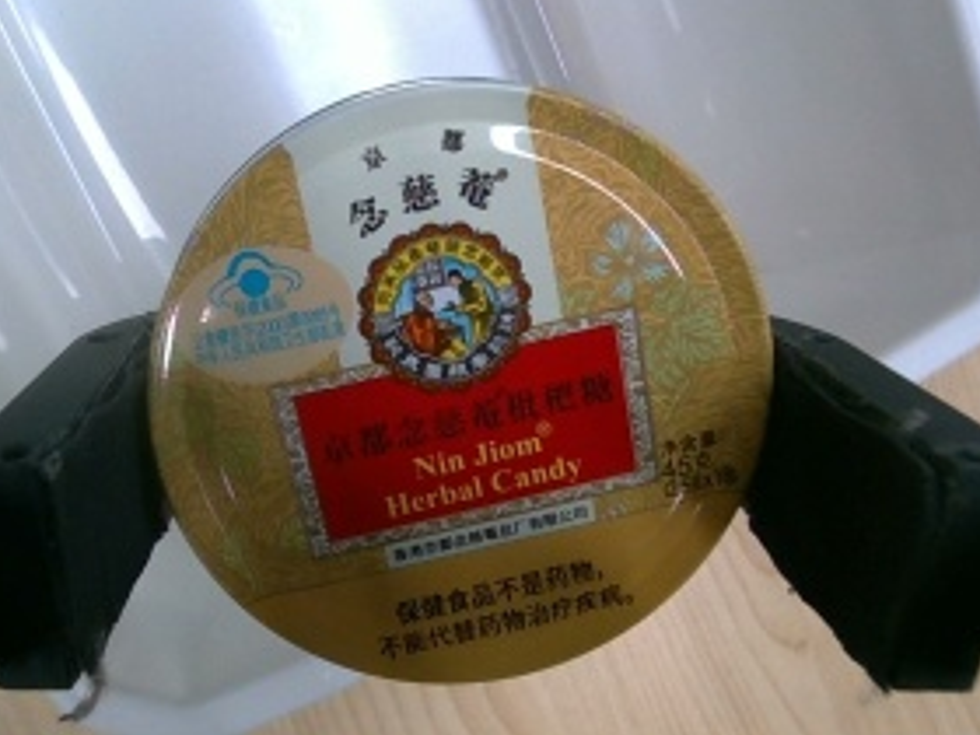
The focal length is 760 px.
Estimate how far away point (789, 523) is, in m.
0.086
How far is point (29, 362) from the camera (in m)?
0.224
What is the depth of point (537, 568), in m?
0.085
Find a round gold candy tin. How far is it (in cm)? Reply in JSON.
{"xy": [463, 351], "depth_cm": 7.9}
